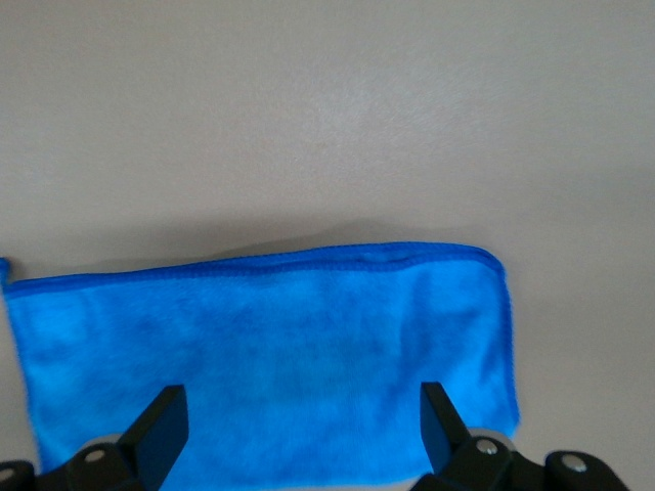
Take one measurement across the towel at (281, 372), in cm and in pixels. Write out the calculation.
Actual span ~ 28.9 cm
Endpoints: (27, 397), (513, 351)
Apparent span = sqrt((513 - 27)**2 + (397 - 351)**2) = 488 px
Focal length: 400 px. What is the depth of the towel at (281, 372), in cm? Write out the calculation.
Depth = focal length * actual span / apparent span = 400 * 28.9 / 488 = 23.7 cm
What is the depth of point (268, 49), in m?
0.210
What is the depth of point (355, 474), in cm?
24.1
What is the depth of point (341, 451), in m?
0.239
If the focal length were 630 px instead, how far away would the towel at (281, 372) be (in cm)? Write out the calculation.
Depth = focal length * actual span / apparent span = 630 * 28.9 / 488 = 37.3 cm
